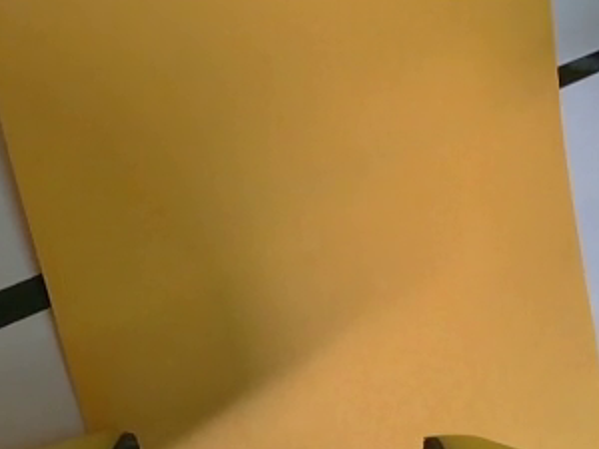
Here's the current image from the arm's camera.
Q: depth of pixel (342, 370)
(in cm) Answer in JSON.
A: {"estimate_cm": 11.7}
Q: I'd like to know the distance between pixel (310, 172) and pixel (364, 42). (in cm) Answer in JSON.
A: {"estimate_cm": 2.0}
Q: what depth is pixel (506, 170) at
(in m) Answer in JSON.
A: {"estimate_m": 0.133}
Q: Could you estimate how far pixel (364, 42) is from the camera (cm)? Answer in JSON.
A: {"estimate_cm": 10.8}
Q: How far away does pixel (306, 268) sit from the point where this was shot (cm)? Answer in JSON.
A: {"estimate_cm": 10.9}
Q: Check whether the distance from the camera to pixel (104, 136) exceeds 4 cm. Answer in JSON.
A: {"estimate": true}
